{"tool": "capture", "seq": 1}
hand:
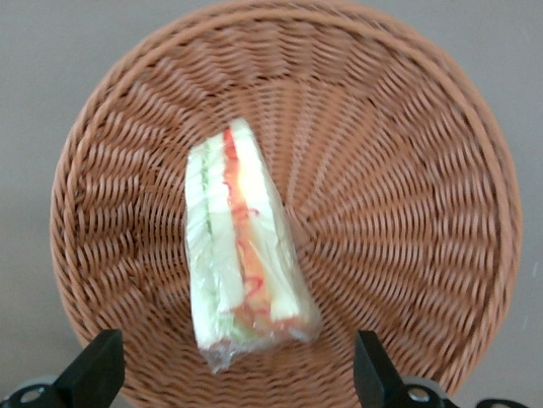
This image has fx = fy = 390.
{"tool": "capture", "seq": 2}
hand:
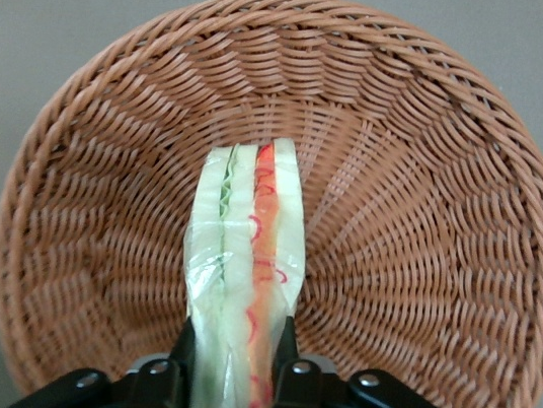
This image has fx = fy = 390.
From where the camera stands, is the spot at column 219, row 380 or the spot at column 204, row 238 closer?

spot at column 219, row 380

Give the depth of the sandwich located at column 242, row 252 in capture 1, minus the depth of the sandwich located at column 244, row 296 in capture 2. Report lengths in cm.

3.6

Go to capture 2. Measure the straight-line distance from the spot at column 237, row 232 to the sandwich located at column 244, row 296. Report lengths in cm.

2.7

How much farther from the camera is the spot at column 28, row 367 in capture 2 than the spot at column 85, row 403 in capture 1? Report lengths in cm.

9.2

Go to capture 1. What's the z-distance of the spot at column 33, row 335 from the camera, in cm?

31.3

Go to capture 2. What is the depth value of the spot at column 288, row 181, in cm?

17.6

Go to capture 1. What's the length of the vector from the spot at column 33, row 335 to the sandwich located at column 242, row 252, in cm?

23.4

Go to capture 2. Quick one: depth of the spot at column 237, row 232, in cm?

16.1

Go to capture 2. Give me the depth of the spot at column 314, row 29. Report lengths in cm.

18.6

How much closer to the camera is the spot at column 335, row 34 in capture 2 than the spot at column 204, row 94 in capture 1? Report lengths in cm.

8.6

